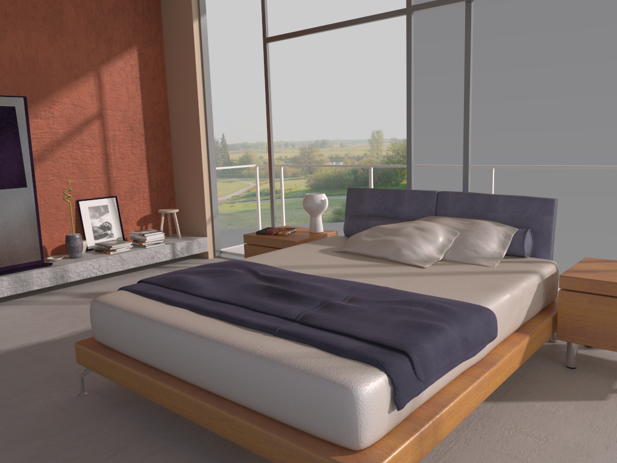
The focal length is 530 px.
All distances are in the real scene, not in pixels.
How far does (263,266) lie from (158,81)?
12.9 ft

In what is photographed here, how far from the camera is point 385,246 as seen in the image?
11.6ft

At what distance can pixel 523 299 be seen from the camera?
2887 millimetres

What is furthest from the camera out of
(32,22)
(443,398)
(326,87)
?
(326,87)

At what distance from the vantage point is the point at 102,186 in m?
5.95

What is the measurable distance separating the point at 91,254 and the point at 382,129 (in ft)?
64.6

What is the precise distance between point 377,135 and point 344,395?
22785 millimetres

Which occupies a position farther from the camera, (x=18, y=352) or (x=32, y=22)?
(x=32, y=22)

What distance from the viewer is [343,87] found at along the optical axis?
23260mm

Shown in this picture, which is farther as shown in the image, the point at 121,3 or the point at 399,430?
the point at 121,3

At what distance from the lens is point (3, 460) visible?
2.39 metres

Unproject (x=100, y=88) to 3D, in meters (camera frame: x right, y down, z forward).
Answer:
(-2.27, -1.56, 5.83)

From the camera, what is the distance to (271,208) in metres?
5.81

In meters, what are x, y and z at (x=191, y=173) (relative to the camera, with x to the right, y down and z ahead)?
(-1.41, -0.70, 6.41)

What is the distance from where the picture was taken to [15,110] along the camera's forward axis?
4.84 m

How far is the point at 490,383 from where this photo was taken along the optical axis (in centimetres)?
245

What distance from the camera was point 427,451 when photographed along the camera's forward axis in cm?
201

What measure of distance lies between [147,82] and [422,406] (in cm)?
534

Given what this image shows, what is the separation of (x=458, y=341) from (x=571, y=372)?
1298 mm

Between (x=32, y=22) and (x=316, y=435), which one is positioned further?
(x=32, y=22)

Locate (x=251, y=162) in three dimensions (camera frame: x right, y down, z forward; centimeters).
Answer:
(-246, -298, 2310)

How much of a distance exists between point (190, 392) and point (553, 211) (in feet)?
8.33

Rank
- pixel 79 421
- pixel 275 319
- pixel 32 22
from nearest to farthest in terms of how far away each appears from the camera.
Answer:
pixel 275 319 < pixel 79 421 < pixel 32 22
